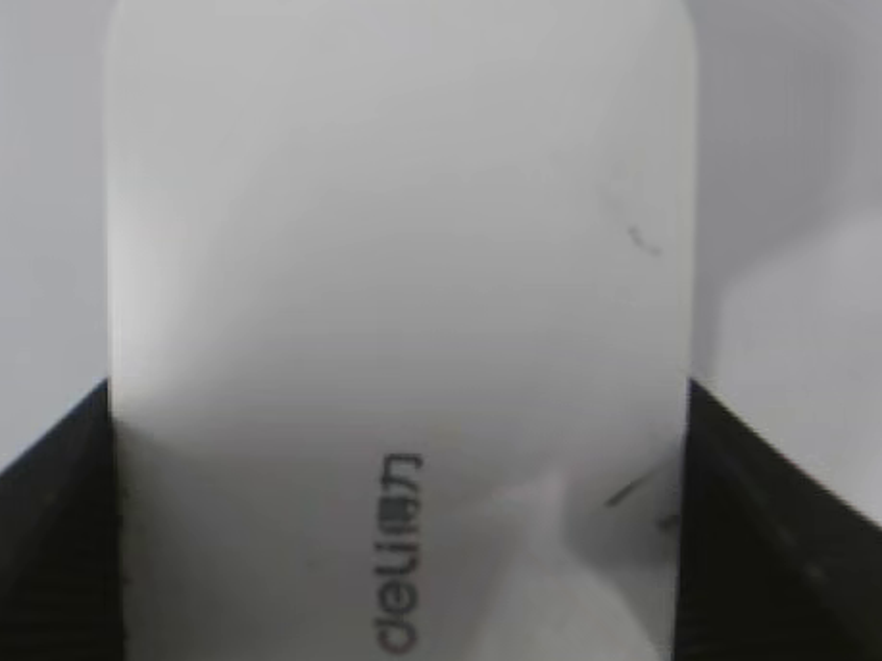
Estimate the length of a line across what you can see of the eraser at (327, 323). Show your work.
Actual size ≈ 6.1 cm
Opposite edges: (110, 323), (690, 323)
Apparent size = 690 - 110 = 580 px
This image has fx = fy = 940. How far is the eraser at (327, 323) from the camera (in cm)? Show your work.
Distance from the camera = focal length · actual size / apparent size = 940 · 6.1 / 580 = 9.9 cm
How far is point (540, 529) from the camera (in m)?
0.100
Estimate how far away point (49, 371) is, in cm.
16.7
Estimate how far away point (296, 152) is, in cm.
9.7
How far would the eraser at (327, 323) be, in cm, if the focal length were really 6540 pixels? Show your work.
Distance from the camera = focal length · actual size / apparent size = 6540 · 6.1 / 580 = 68.8 cm
